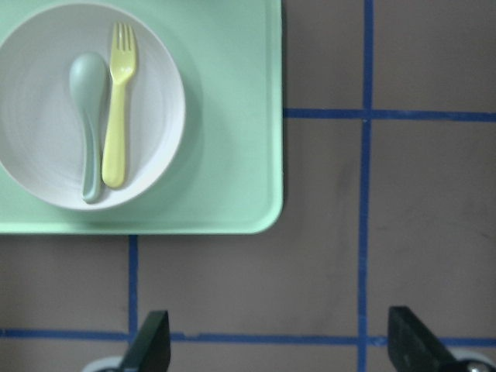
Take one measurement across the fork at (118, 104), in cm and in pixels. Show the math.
Physical size ≈ 16.2 cm
Opposite edges: (110, 187), (127, 25)
Size in the image = √((127 − 110)² + (187 − 25)²) = 163 px
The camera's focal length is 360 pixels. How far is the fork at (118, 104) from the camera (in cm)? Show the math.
Depth = focal length × physical size ÷ size in the image = 360 × 16.2 ÷ 163 = 35.8 cm
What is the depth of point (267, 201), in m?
0.375
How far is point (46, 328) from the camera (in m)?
0.384
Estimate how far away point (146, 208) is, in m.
0.378
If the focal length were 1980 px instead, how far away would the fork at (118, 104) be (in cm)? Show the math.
Depth = focal length × physical size ÷ size in the image = 1980 × 16.2 ÷ 163 = 196.8 cm
